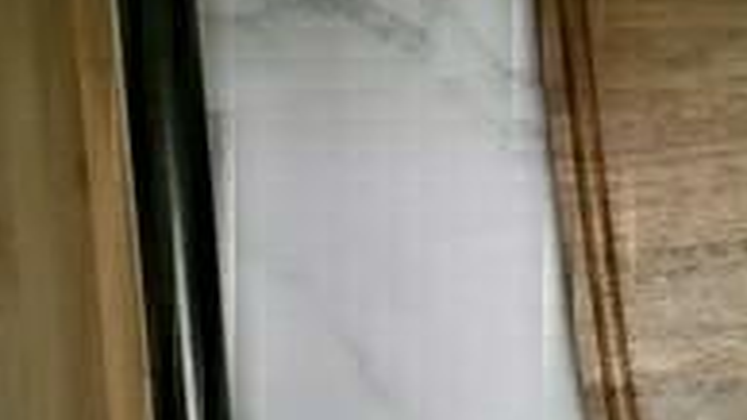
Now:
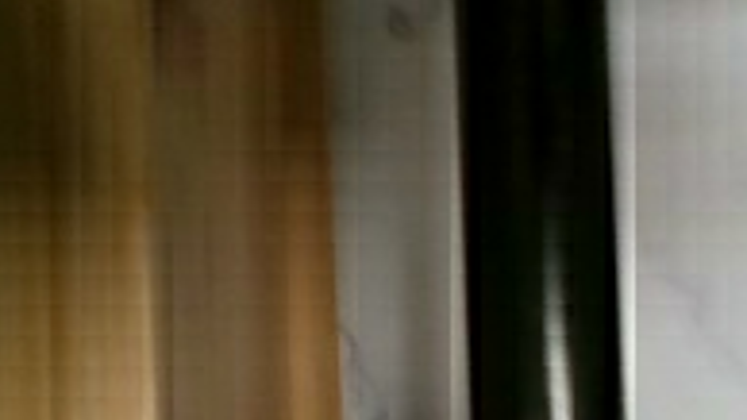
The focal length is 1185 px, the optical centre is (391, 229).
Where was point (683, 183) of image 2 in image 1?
[347, 286]
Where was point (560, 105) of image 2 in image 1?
[185, 300]
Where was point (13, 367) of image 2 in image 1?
out of view
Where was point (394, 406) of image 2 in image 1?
out of view
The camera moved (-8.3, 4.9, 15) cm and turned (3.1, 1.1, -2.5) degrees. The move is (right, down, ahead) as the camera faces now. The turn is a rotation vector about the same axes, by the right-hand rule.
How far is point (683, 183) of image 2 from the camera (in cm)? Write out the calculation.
Match in image 1: (347, 286)
Lens distortion: small
Corrected for the turn = (347, 286) rotated by (-3.1, -1.1, 2.5) degrees = (320, 348)
Disparity in x = 320 − 683 = -363 px
Pixels from centre = 320 − 391 = -71 px
Depth = (focal length × move right − pixels from centre × move ahead) ÷ disparity = (1185 × (-8.3) − (-71) × 15) ÷ (-363) = (-9835.5 − (-1065)) ÷ (-363) = -8770.5 ÷ (-363) = 24.2 cm
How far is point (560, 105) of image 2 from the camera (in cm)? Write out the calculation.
Match in image 1: (185, 300)
Lens distortion: small
Corrected for the turn = (185, 300) rotated by (-3.1, -1.1, 2.5) degrees = (156, 355)
Disparity in x = 156 − 560 = -404 px
Pixels from centre = 156 − 391 = -235 px
Depth = (focal length × move right − pixels from centre × move ahead) ÷ disparity = (1185 × (-8.3) − (-235) × 15) ÷ (-404) = (-9835.5 − (-3525)) ÷ (-404) = -6310.5 ÷ (-404) = 15.6 cm
